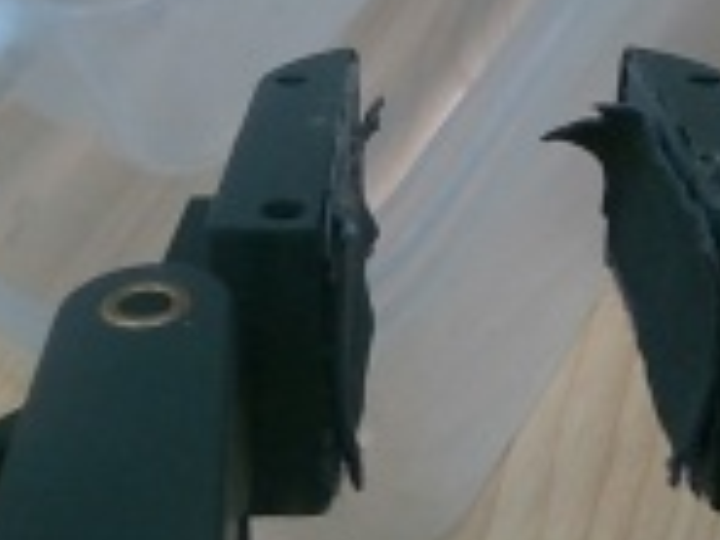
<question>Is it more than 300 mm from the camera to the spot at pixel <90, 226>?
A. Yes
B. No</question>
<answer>B. No</answer>
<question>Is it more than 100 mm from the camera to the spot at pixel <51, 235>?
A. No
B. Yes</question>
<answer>B. Yes</answer>
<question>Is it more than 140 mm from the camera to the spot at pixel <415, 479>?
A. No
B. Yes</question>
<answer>B. Yes</answer>
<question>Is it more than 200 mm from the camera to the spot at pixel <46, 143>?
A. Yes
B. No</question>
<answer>A. Yes</answer>
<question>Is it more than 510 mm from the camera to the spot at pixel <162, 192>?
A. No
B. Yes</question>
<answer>A. No</answer>
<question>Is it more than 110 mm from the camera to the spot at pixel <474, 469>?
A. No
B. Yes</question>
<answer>B. Yes</answer>
